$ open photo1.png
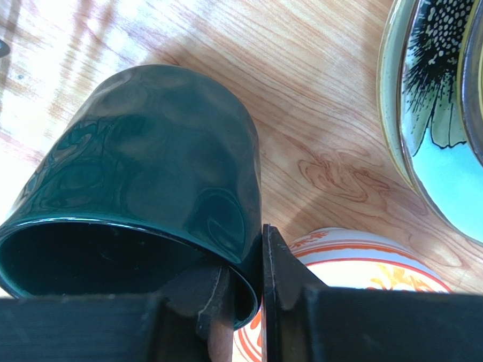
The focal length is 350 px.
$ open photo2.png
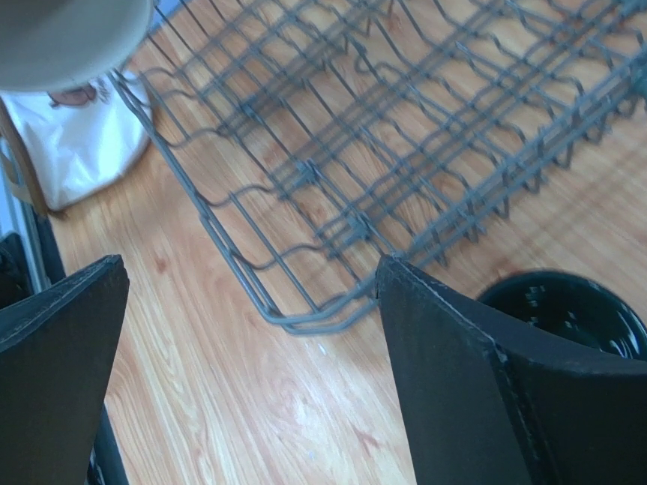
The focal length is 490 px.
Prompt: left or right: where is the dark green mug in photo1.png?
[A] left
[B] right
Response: A

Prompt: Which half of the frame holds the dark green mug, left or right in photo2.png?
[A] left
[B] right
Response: B

